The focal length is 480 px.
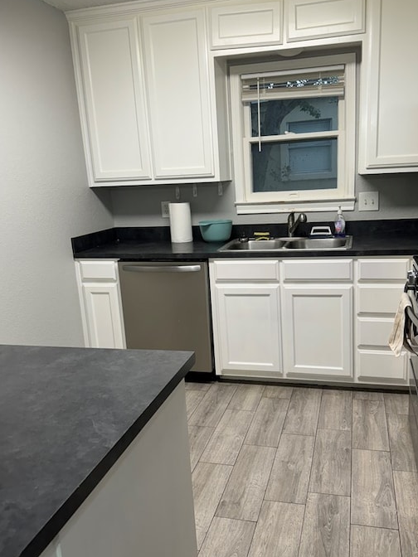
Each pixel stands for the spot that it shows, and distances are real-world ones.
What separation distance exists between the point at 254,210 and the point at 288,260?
0.72m

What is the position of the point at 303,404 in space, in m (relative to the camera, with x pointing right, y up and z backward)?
(0.56, -0.74, -2.82)

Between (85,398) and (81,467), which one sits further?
(85,398)

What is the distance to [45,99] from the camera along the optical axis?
297cm

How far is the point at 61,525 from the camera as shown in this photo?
2.32ft

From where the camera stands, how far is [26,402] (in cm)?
105

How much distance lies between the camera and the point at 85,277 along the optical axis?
3258 mm

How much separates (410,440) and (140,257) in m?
1.87

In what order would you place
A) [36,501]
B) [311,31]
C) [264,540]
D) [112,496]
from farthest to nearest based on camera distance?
[311,31], [264,540], [112,496], [36,501]

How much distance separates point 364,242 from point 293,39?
1.26 metres

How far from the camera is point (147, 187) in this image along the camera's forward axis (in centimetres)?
362

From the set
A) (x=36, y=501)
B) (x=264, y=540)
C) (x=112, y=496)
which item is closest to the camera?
(x=36, y=501)

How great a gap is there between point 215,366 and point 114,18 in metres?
2.30

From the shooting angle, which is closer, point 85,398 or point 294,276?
point 85,398

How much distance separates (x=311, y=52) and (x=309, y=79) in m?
0.16

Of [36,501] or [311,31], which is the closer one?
[36,501]

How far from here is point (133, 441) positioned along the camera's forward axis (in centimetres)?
97

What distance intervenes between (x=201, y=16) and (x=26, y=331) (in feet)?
6.99

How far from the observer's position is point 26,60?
2809 mm

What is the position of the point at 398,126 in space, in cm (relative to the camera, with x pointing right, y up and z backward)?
(109, 88, -276)

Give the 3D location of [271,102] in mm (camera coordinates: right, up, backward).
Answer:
(428, 1200, -3304)

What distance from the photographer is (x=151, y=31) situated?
3.04 metres

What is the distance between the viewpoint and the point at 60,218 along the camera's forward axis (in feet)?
10.1
